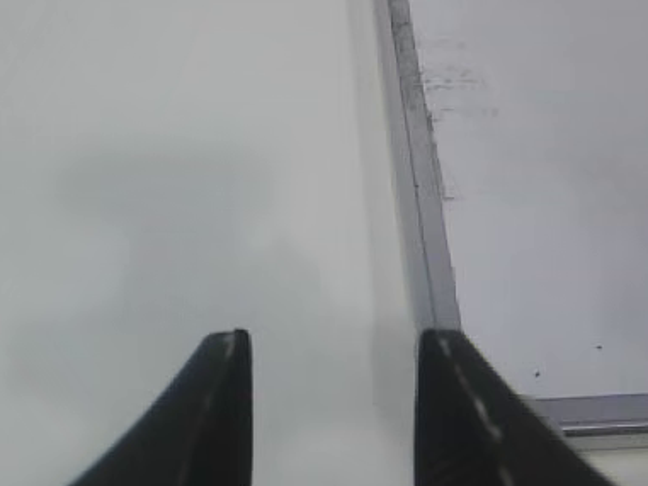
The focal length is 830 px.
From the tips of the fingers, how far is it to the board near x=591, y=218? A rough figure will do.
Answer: 28 centimetres
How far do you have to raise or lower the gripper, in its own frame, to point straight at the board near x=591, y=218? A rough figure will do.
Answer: down 8 centimetres
